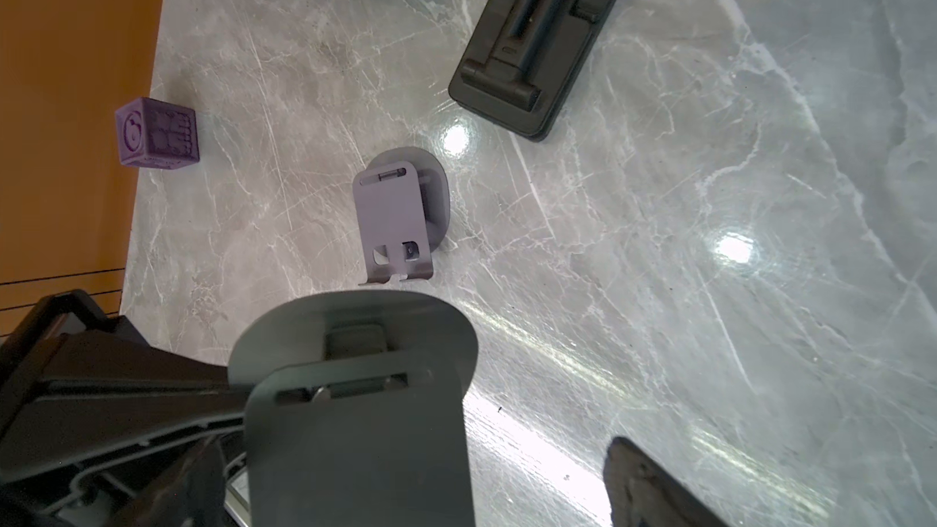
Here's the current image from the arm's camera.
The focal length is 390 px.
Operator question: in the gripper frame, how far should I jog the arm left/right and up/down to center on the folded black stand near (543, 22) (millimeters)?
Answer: It's 72 millimeters to the right and 92 millimeters up in the gripper's frame.
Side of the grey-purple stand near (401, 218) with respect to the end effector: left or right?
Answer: Left, that's it.
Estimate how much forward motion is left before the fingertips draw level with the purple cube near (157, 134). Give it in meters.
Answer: Approximately 0.331 meters.
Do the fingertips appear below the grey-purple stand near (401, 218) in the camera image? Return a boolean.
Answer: True.
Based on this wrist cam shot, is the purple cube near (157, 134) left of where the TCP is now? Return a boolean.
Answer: True
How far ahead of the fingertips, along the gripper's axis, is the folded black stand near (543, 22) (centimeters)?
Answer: I'd say 19.0 centimeters.
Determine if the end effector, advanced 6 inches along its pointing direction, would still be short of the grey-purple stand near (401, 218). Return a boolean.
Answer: True
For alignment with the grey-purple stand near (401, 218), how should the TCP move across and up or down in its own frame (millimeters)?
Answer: The in-plane displacement from the gripper axis to the grey-purple stand near (401, 218) amounts to 12 millimeters to the left and 29 millimeters down.
